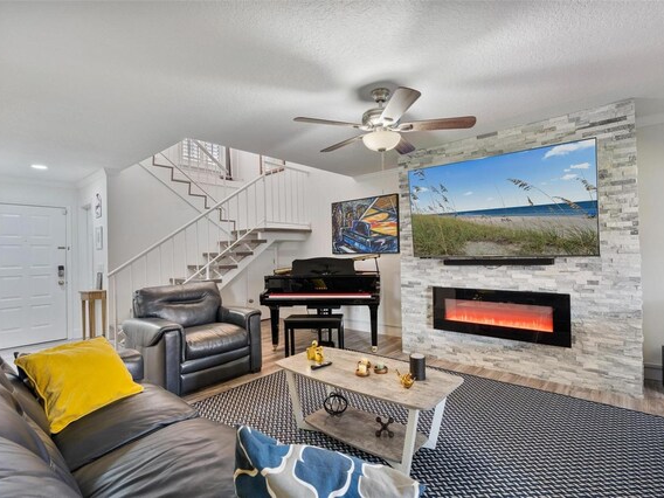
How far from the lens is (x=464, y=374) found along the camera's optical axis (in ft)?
10.8

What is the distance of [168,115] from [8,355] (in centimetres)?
386

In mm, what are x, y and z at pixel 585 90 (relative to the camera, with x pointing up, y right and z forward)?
(1161, 1858, 2495)

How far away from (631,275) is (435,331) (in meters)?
1.82

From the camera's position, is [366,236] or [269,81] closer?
[269,81]

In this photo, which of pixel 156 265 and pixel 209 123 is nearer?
pixel 209 123

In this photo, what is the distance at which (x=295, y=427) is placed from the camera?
2.38 m

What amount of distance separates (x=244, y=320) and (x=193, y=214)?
8.97 feet

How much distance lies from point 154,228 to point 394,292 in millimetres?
3500

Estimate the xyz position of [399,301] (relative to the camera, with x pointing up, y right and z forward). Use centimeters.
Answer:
(-73, 95, 485)

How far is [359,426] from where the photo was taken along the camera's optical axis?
2221 mm

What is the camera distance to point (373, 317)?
4039 mm

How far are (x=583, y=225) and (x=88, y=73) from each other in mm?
3793

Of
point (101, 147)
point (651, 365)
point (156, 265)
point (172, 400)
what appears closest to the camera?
point (172, 400)

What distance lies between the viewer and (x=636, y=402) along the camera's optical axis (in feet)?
8.45

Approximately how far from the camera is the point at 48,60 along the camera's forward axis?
6.88 feet

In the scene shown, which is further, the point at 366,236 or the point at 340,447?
the point at 366,236

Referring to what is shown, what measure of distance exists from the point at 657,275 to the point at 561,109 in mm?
1694

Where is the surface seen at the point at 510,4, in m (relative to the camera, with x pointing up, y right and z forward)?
(1.17, 0.85, 1.63)

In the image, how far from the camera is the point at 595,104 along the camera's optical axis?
8.99ft

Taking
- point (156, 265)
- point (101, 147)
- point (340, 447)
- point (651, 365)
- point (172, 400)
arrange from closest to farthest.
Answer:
point (172, 400)
point (340, 447)
point (651, 365)
point (101, 147)
point (156, 265)

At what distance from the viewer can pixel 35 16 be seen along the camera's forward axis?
1.73 metres

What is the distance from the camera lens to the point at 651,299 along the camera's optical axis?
9.84ft
